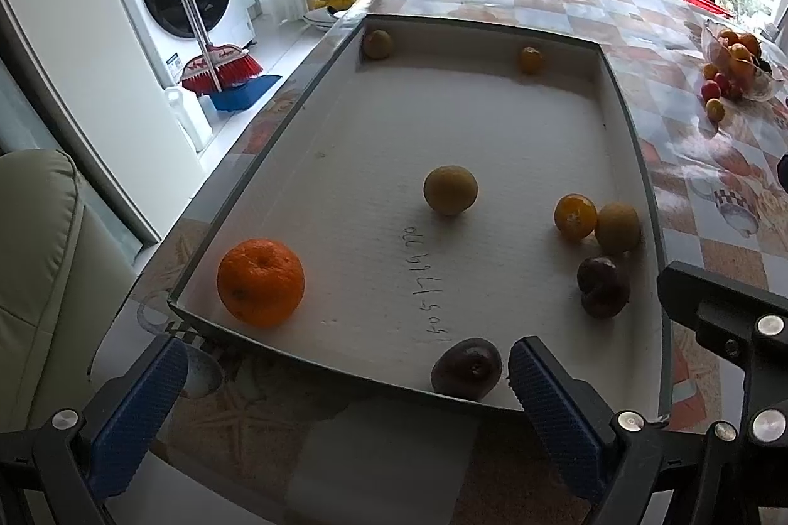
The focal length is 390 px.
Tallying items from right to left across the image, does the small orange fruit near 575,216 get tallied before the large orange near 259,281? yes
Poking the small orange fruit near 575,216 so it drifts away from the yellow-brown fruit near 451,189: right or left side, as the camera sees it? left
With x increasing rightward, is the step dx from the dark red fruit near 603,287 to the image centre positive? no
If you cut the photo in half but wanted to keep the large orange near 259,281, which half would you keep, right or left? left
